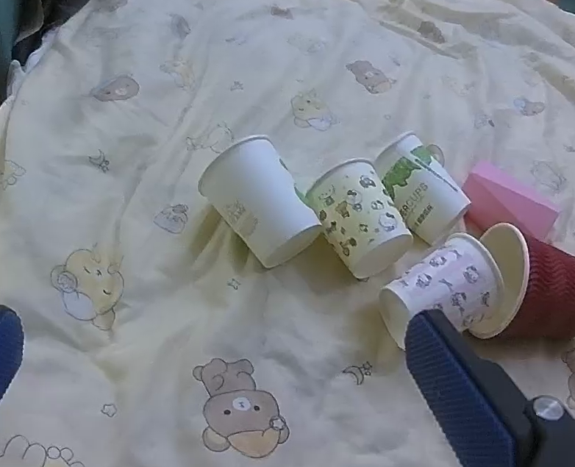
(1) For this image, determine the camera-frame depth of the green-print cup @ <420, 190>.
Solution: ~14.5 in
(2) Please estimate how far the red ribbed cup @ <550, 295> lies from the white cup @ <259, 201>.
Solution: ~9.0 in
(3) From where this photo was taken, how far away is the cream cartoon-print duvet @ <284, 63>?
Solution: ~22.1 in
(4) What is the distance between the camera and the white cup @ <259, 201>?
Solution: ~12.7 in
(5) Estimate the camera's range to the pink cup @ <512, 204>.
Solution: ~15.1 in
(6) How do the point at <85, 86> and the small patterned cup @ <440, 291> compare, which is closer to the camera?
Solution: the small patterned cup @ <440, 291>
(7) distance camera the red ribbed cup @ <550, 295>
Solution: ~11.6 in
